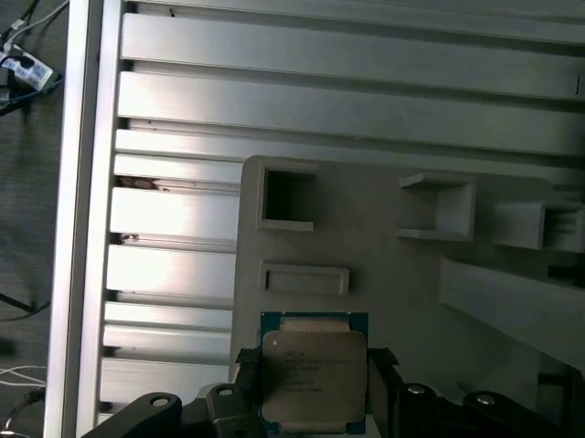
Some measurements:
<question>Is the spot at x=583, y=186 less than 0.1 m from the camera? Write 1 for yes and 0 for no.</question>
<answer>0</answer>
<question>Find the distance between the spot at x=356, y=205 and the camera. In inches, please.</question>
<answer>9.7</answer>
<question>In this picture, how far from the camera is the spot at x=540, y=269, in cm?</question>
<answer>25.2</answer>
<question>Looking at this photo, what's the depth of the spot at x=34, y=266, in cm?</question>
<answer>105.9</answer>
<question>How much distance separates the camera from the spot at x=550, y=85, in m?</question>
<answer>0.254</answer>
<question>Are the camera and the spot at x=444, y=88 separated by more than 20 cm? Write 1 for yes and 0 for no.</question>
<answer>1</answer>
